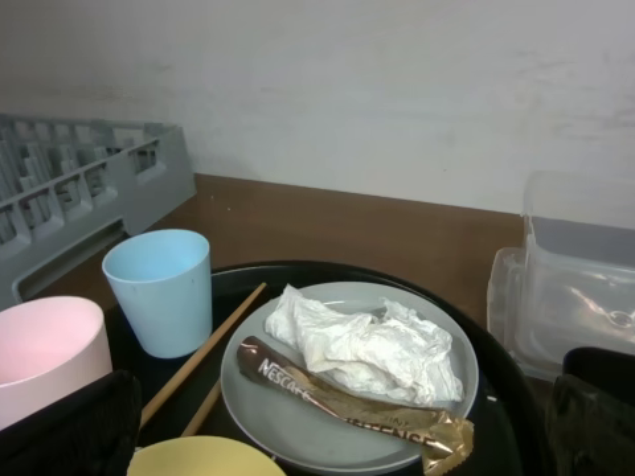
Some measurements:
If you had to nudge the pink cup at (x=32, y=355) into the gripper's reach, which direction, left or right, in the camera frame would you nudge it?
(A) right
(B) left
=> A
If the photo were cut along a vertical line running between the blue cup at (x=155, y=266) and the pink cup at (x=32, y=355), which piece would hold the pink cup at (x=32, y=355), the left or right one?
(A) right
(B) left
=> B
